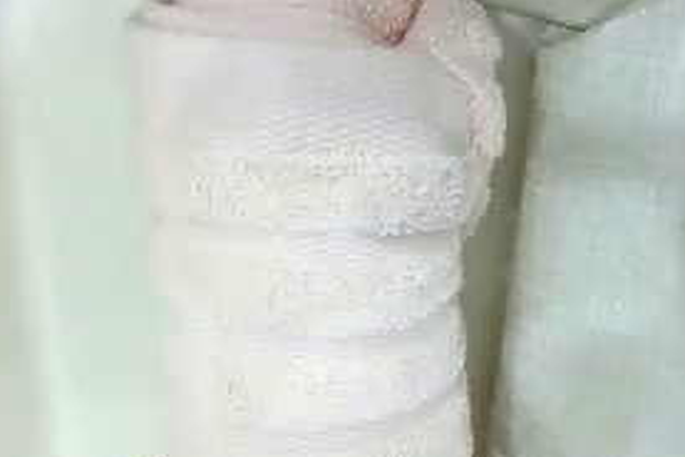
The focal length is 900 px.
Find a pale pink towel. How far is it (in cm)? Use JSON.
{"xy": [316, 408], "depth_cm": 16.6}
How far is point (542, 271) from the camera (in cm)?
23.7
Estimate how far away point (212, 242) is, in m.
0.157
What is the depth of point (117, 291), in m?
0.224
